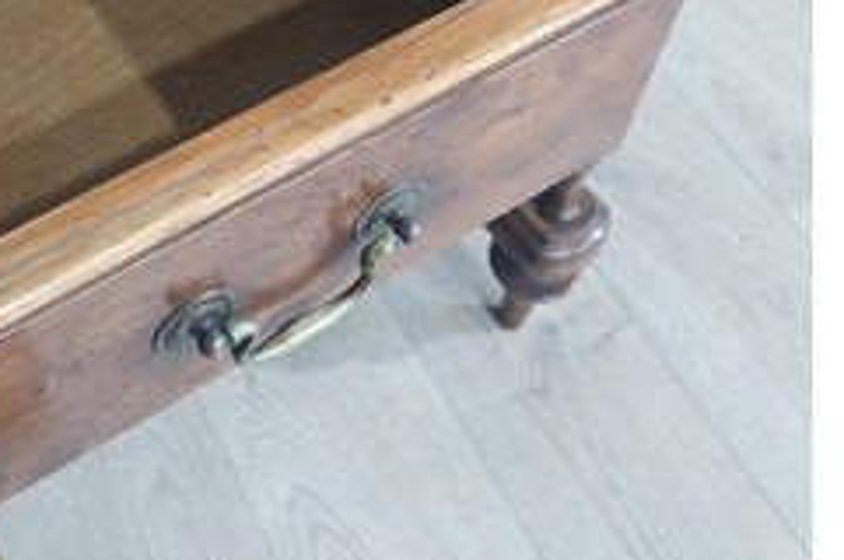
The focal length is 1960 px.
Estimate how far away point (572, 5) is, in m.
0.659
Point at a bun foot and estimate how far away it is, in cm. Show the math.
Pixel: (544, 246)
Edge pixels: (499, 323), (586, 187)
Apparent size = √((586 - 499)² + (323 - 187)²) = 161 px
Actual size ≈ 8.0 cm
Depth = focal length × actual size / apparent size = 1960 × 8.0 / 161 = 97.4 cm
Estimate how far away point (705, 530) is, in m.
0.990
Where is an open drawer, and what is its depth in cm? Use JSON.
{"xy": [127, 96], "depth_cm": 76.4}
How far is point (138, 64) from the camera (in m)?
0.774
